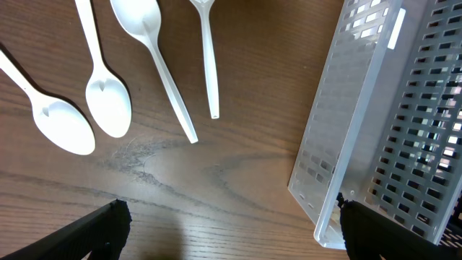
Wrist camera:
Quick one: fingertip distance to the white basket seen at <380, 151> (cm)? Around 26.8 centimeters
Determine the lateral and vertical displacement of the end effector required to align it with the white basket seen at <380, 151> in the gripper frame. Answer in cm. Right by 18.4 centimeters, down by 7.8 centimeters
